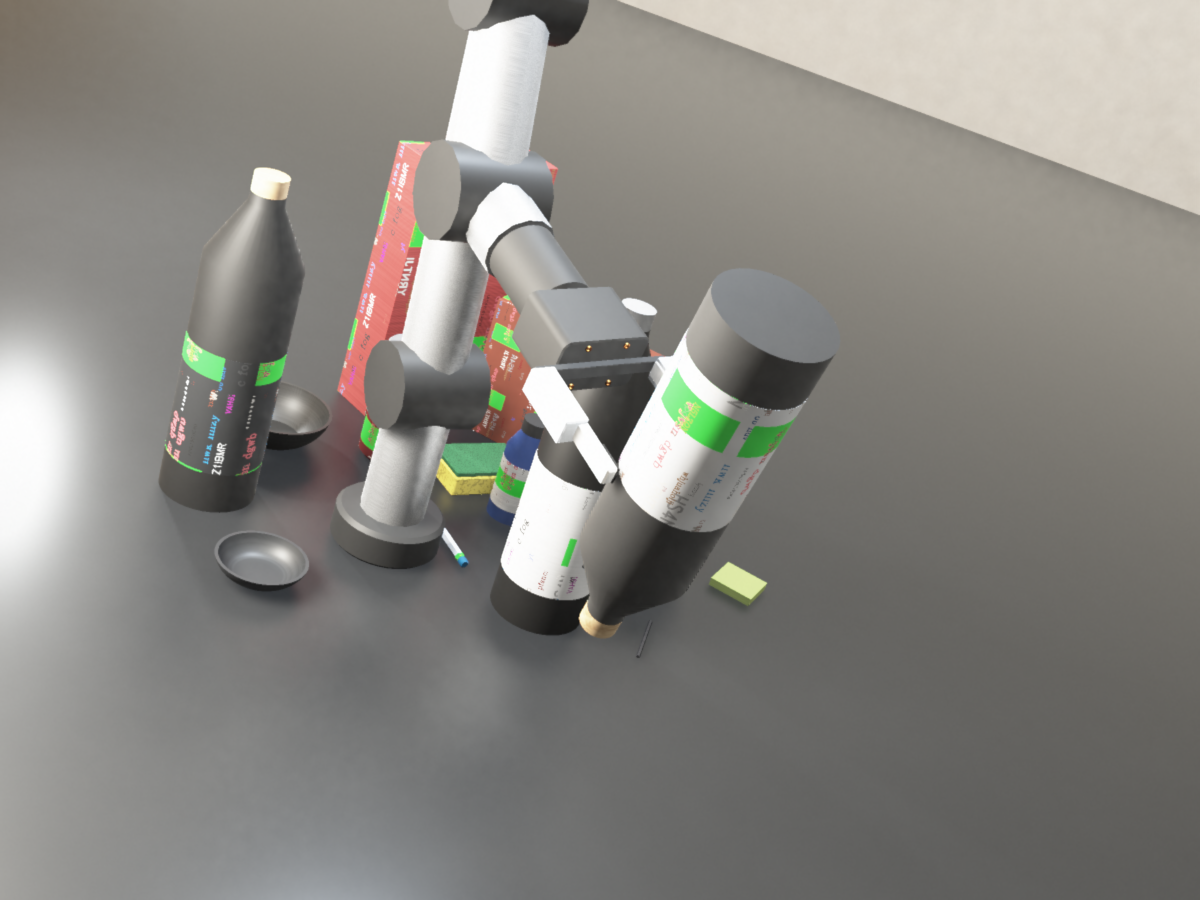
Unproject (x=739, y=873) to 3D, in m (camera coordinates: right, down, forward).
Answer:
(0.106, 0.323, 1.072)

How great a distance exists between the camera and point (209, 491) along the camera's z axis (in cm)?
126.7

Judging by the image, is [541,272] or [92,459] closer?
[541,272]

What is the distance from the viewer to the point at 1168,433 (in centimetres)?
233.5

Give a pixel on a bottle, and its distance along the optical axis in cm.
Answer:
(234, 353), 120.5 cm

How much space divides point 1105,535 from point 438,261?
1.097 metres

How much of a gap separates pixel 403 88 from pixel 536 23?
68.14 inches

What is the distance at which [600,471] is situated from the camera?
947 mm

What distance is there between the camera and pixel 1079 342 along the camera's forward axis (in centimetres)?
265.2

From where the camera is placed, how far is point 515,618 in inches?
49.82

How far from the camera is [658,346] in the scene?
6.476ft

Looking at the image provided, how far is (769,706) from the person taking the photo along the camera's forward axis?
4.200 ft

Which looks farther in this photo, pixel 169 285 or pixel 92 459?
pixel 169 285

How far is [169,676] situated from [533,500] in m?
0.337

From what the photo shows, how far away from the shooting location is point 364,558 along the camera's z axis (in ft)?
4.191

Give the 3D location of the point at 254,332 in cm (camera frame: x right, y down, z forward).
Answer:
(-29.5, -10.0, 120.0)

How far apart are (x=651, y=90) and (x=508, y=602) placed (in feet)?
7.940
